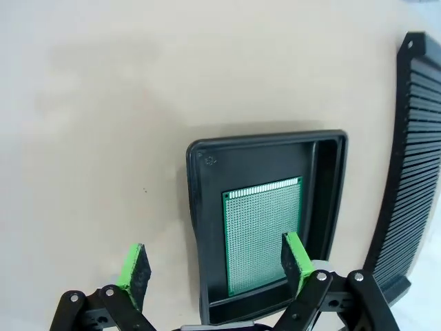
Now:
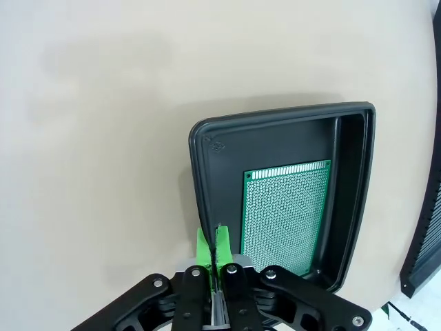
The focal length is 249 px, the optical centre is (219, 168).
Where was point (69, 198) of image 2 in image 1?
[9, 222]
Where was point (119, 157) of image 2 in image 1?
[43, 195]
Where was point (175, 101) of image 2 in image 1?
[85, 152]
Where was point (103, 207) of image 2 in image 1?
[34, 232]
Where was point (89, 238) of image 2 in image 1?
[25, 256]
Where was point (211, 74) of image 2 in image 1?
[117, 128]
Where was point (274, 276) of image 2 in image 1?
on the gripper
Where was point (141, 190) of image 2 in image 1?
[62, 223]
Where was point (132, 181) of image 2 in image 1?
[54, 215]
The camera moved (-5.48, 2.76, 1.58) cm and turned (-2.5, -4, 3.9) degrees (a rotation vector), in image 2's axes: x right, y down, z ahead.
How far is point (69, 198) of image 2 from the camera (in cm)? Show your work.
Same point in image 1: (9, 222)
Lens distortion: too large to triangulate
Depth ≈ 13.8 cm
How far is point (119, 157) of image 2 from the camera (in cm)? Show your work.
Same point in image 1: (43, 195)
Lens distortion: too large to triangulate
Depth ≈ 14.2 cm
